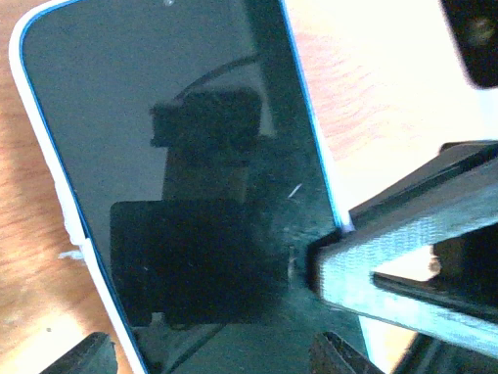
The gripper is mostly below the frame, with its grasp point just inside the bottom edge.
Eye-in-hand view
My fingers reach the phone at <163, 92> once I move 13 mm left, 59 mm up and 32 mm forward.
